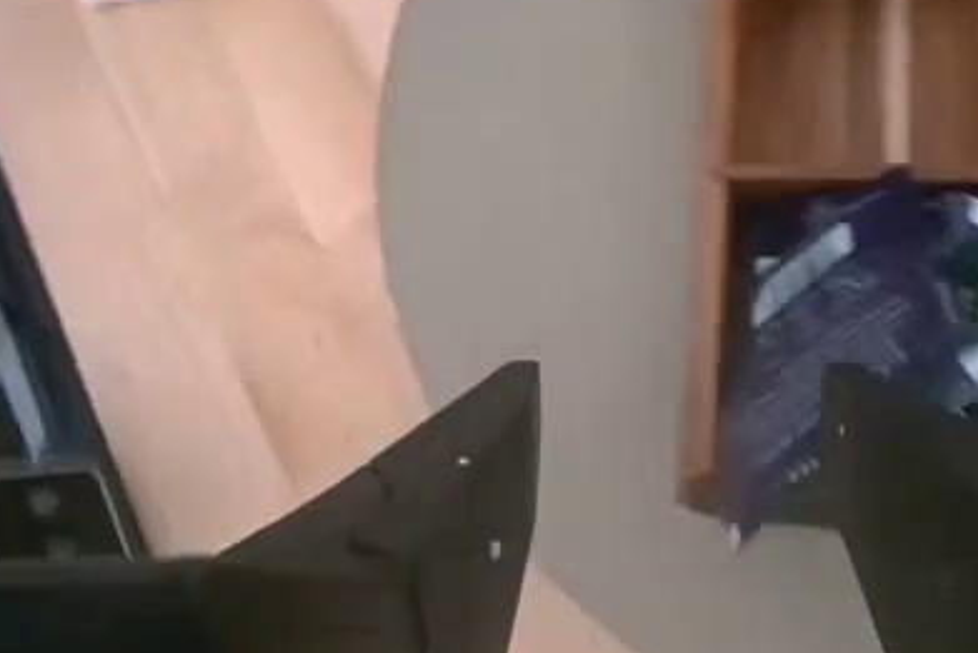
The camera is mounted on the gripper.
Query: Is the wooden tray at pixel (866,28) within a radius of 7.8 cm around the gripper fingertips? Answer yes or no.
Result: no
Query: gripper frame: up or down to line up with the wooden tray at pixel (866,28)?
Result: up
